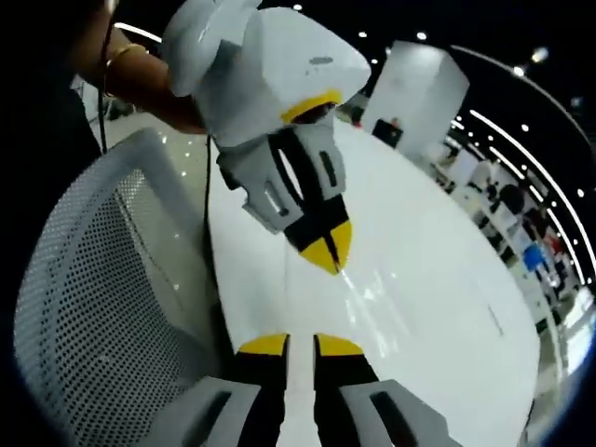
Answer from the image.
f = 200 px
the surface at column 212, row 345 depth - 165 millimeters
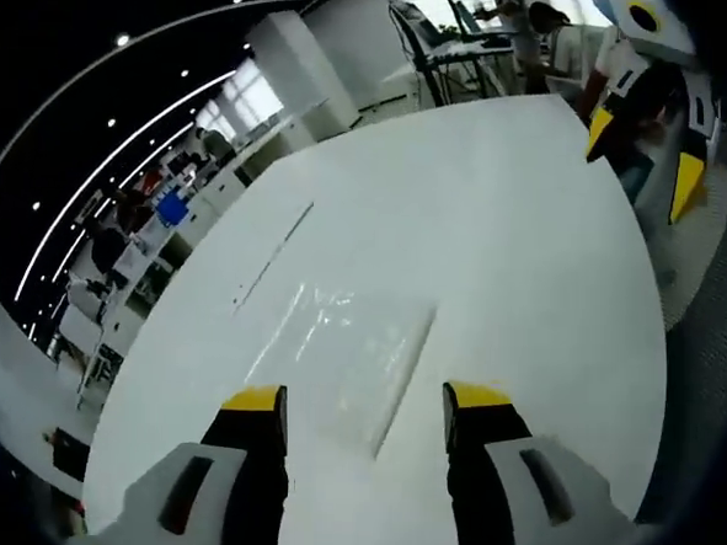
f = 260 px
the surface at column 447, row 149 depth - 455 millimeters
